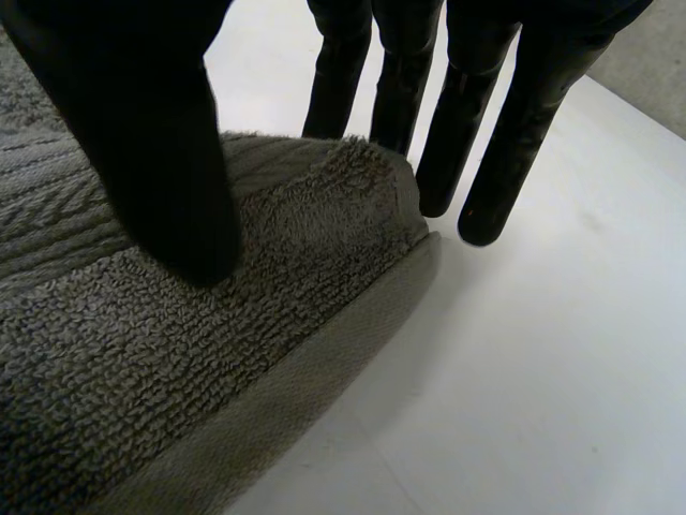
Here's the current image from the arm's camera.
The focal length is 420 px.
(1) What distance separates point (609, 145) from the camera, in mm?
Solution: 382 mm
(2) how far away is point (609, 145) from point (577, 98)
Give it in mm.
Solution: 90 mm
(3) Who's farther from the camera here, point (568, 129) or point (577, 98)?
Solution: point (577, 98)
